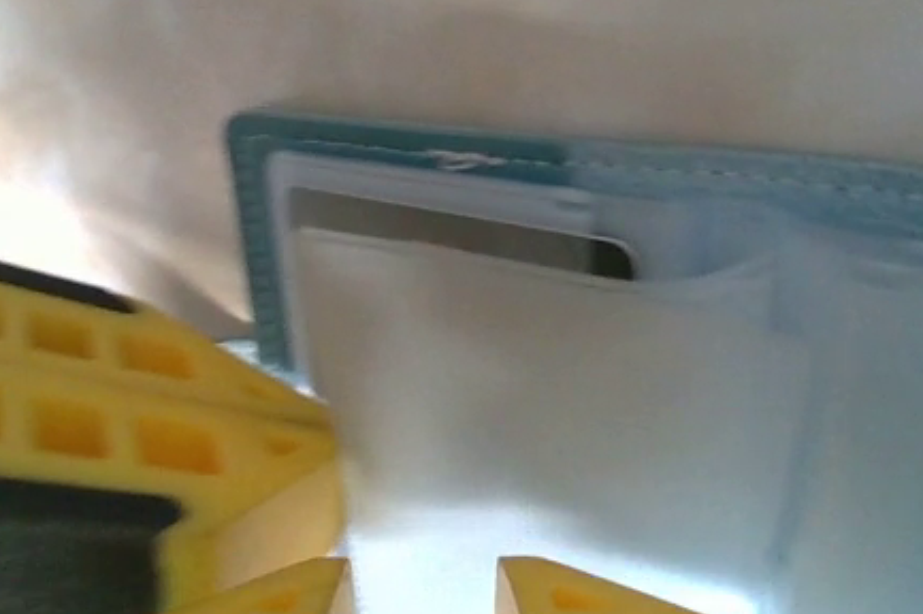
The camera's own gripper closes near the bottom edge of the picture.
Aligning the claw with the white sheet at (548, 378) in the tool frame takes 16mm to the right and 13mm up.
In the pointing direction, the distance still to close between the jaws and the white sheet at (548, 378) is 24mm.
